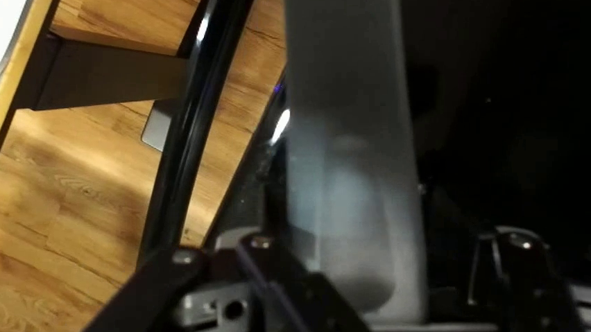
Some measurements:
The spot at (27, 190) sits 121.3 centimetres from the camera.
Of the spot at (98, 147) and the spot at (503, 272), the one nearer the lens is the spot at (503, 272).
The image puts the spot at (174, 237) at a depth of 31.3 centimetres.
